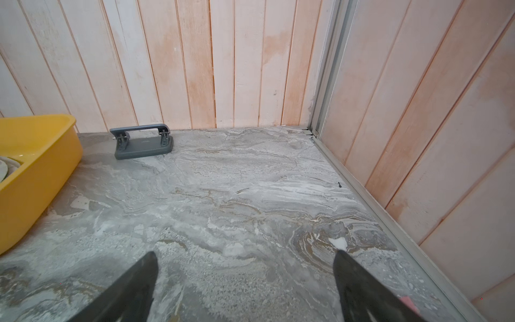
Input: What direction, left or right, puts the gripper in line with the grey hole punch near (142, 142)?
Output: left
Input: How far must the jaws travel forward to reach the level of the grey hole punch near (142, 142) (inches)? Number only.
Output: 11.3
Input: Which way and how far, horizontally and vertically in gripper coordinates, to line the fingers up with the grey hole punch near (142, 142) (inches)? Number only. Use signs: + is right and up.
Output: -8.8, -2.0
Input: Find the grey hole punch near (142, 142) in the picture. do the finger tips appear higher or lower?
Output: lower
